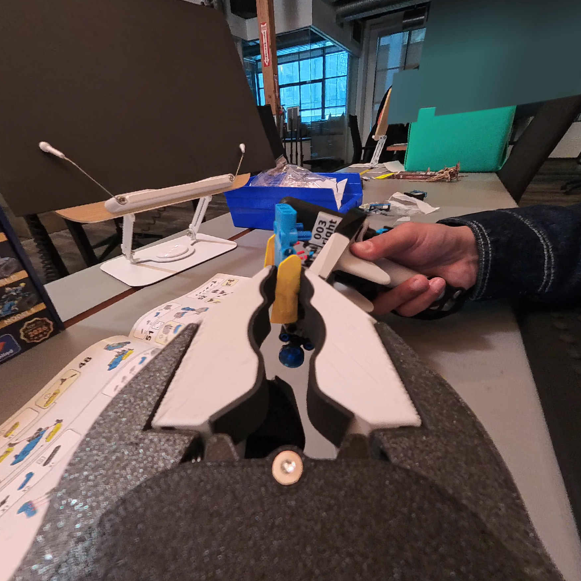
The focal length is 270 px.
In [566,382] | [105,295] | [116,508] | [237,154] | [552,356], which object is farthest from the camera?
[237,154]

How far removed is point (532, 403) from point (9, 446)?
415mm

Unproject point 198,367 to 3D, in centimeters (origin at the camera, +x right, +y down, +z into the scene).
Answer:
(-2.7, 2.2, 7.7)

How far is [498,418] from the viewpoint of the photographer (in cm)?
20.6

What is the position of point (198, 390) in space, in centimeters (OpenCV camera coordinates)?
(-2.5, 2.7, 7.0)

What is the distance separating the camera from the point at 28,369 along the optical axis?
28.2cm

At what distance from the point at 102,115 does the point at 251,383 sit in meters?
0.45

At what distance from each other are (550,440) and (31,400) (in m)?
0.42

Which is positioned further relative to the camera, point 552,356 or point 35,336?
point 35,336

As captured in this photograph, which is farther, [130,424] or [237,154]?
[237,154]

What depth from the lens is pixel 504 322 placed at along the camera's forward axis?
0.30 meters

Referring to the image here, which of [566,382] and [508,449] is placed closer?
[508,449]

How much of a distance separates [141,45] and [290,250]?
0.48 metres

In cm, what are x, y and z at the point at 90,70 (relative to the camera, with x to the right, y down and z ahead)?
(-26.1, -28.7, 35.3)

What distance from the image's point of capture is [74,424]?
0.21 m

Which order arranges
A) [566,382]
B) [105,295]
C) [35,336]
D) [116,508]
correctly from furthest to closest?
[105,295]
[35,336]
[566,382]
[116,508]

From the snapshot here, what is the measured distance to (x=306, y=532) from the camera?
4.3 cm

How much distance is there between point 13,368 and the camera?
285 millimetres

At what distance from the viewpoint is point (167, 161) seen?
1.359ft

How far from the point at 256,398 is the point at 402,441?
0.04 meters

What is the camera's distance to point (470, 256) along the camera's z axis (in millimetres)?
270

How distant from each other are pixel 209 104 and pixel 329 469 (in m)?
0.58

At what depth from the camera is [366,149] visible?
3.06 metres
